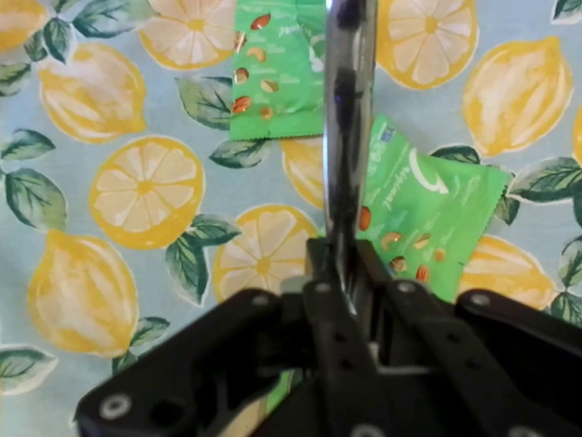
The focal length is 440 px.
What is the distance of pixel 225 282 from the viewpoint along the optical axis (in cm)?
28.6

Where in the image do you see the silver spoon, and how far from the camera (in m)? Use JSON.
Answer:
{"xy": [347, 133], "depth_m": 0.156}

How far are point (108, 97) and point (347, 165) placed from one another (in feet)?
0.705

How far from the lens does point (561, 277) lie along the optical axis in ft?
0.934

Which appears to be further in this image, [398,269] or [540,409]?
[398,269]

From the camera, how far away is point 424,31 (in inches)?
11.85

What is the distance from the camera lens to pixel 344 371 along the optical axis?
88 millimetres

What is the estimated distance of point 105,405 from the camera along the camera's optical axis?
0.082 metres

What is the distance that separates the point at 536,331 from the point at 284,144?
21.0 cm

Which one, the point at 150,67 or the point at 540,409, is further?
the point at 150,67

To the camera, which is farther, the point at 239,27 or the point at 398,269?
the point at 239,27

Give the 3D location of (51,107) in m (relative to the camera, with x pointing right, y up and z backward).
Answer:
(-0.168, 0.078, -0.302)

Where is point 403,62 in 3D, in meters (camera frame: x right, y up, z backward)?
(0.074, 0.103, -0.299)

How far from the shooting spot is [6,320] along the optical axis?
0.890 ft

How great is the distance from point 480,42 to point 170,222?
0.236 metres

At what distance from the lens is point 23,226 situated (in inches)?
11.54

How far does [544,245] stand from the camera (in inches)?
11.31

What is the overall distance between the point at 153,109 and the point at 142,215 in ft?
0.241
